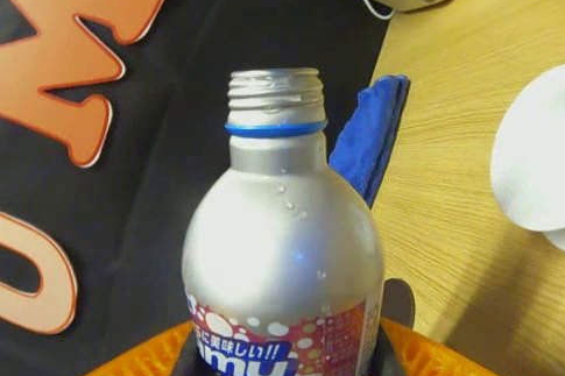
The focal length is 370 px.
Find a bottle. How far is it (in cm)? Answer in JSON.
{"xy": [282, 254], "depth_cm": 9.0}
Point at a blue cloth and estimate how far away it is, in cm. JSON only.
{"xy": [365, 140], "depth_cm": 45.6}
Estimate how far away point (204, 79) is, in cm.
50.6
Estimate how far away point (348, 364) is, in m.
0.098
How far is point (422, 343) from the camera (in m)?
0.112
